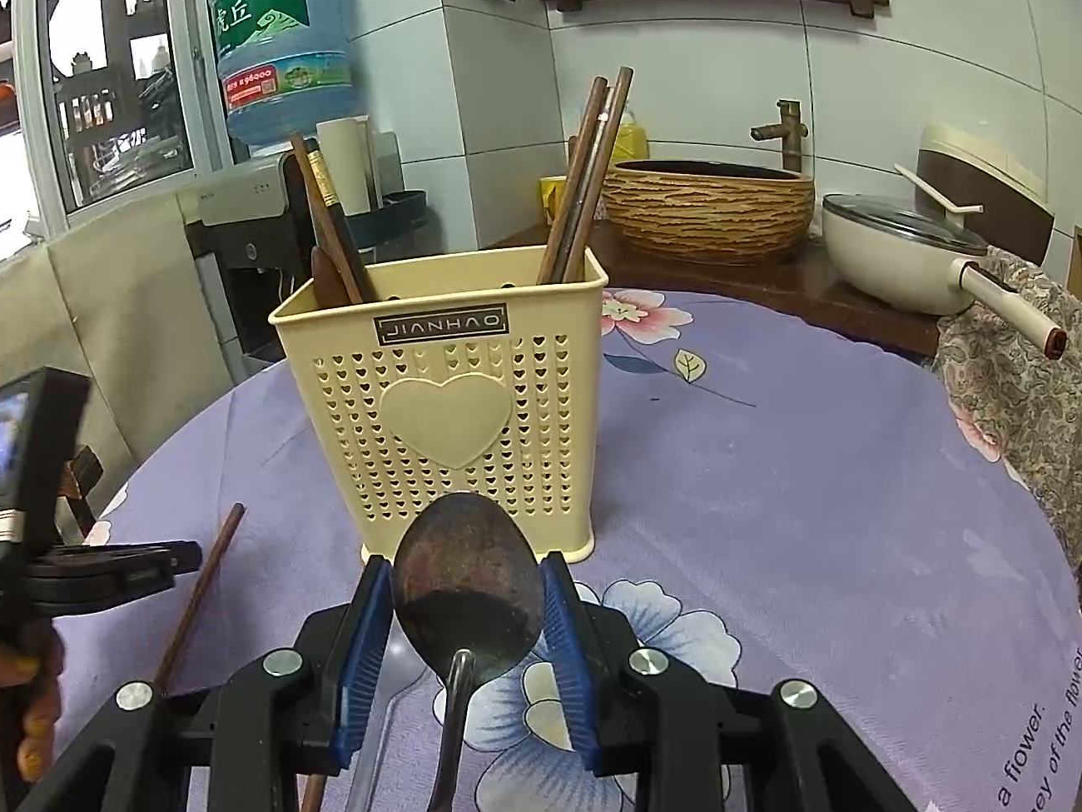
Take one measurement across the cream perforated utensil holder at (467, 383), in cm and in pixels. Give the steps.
True size ≈ 13.2 cm
Opposite edges: (302, 397), (597, 405)
Apparent size = sqrt((597 - 302)^2 + (405 - 397)^2) = 295 px
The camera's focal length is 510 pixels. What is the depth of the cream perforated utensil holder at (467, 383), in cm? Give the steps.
Depth = focal length * true size / apparent size = 510 * 13.2 / 295 = 22.8 cm
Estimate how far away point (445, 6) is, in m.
0.667
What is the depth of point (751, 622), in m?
0.213
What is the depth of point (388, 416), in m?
0.226
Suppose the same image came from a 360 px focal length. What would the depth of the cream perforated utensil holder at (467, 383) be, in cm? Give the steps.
Depth = focal length * true size / apparent size = 360 * 13.2 / 295 = 16.1 cm
